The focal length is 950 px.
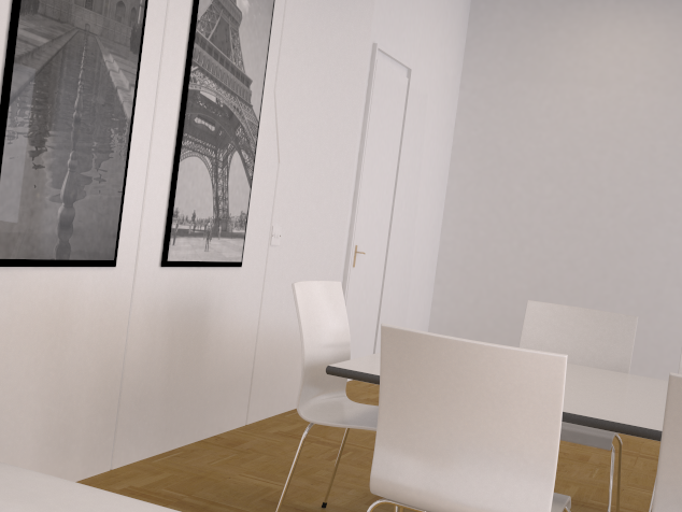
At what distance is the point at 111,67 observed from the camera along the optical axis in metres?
3.62

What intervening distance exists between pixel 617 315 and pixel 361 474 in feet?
4.52

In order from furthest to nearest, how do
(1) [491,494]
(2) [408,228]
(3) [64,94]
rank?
1. (2) [408,228]
2. (3) [64,94]
3. (1) [491,494]

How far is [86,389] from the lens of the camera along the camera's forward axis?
378cm

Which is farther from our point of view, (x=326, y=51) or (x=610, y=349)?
(x=326, y=51)

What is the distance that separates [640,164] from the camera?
8.46 m

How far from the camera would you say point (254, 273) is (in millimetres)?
5080

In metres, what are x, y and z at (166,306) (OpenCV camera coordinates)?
(-0.79, 0.23, 4.27)

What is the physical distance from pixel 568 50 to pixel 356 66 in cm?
331

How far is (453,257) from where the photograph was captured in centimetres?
903

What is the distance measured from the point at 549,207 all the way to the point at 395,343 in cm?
649

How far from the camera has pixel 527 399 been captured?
2.41 m

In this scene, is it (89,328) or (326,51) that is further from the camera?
(326,51)

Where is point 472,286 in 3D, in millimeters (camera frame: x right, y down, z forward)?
(1213, 282, 8969)

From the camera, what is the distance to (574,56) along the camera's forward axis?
8.66 m

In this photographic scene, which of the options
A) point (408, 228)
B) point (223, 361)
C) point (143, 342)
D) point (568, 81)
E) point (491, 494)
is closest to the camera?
point (491, 494)

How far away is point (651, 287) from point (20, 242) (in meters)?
6.40

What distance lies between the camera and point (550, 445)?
243 cm

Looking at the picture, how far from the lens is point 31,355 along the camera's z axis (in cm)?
343

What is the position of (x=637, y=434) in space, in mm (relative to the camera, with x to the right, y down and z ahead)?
(807, 486, 2695)

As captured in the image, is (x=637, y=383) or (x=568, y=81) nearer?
(x=637, y=383)

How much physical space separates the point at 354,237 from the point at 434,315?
2471 mm

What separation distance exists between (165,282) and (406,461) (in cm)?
198
